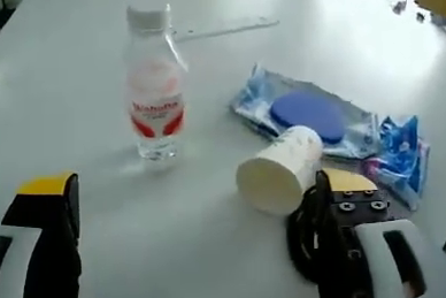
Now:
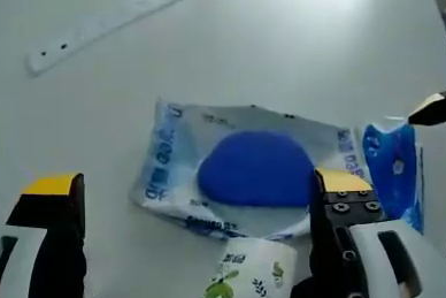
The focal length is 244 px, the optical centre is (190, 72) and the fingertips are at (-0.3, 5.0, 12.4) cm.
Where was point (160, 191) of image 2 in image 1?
[247, 106]
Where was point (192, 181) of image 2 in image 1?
[267, 109]
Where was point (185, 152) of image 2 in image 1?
[266, 95]
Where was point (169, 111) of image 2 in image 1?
[261, 71]
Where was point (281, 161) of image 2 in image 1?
[322, 119]
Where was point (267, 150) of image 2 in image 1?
[315, 109]
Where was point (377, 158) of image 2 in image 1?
[389, 138]
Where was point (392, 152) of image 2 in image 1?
[400, 138]
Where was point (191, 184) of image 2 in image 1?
[266, 110]
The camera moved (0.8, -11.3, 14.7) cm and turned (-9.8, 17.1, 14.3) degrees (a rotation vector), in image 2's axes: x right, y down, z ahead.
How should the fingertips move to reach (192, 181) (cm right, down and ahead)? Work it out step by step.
Match in image 1: (267, 109)
Lens distortion: small
Corrected for the turn = (267, 109) rotated by (9.8, -17.1, -14.3) degrees = (193, 56)
Shift in y = 56 - 181 = -125 px
Pixels from centre = 56 - 72 = -16 px
Depth = (focal length * move down - pixels from centre * move ahead) / shift = (244 * (-11.3) - (-16) * 14.7) / (-125) = (-2757.2 - (-235.2)) / (-125) = -2522 / (-125) = 20.2 cm
Right of the camera ~ 0.2 cm
Down from the camera ~ 9.7 cm
Offset = (right, down, depth) - fingertips = (0.2, 9.7, 20.2) - (-0.3, 5.0, 12.4) = (0.5, 4.7, 7.8) cm
Between the fingers? no
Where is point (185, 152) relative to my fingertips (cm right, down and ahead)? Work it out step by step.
Match in image 1: (266, 95)
Lens distortion: small
Corrected for the turn = (266, 95) rotated by (9.8, -17.1, -14.3) degrees = (190, 43)
Shift in y = 43 - 152 = -109 px
Pixels from centre = 43 - 72 = -29 px
Depth = (focal length * move down - pixels from centre * move ahead) / shift = (244 * (-11.3) - (-29) * 14.7) / (-109) = (-2757.2 - (-426.3)) / (-109) = -2330.9 / (-109) = 21.4 cm
Right of the camera ~ -0.4 cm
Down from the camera ~ 7.3 cm
Offset = (right, down, depth) - fingertips = (-0.4, 7.3, 21.4) - (-0.3, 5.0, 12.4) = (-0.1, 2.3, 9.0) cm
Between the fingers? no
